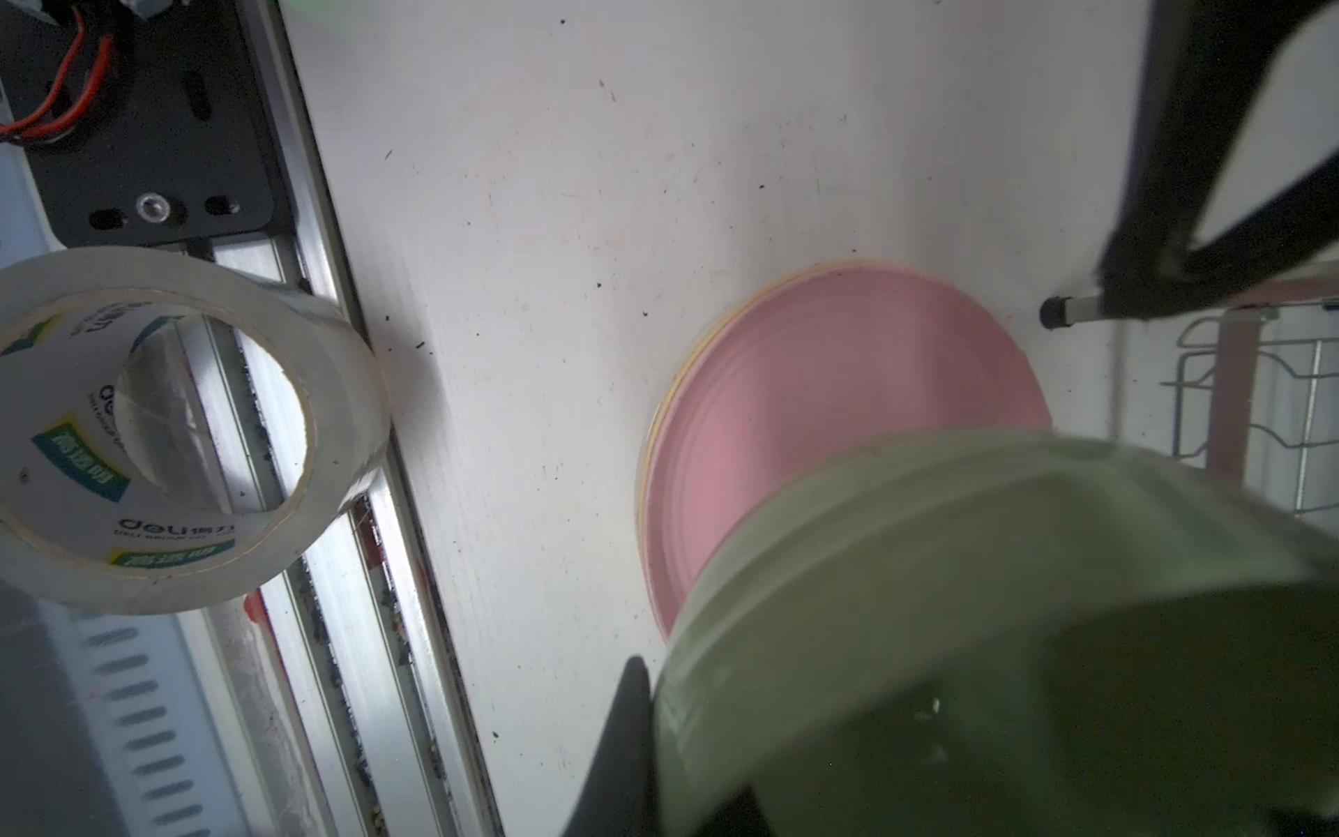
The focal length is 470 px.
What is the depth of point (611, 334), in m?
0.216
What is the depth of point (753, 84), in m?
0.218
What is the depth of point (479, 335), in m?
0.205
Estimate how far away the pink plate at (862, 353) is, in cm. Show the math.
Actual span ≈ 17.4 cm
Edge pixels: (639, 505), (988, 314)
Span in the image = √((988 - 639)² + (505 - 314)²) = 398 px
Depth = focal length × actual span / span in the image = 470 × 17.4 / 398 = 20.5 cm
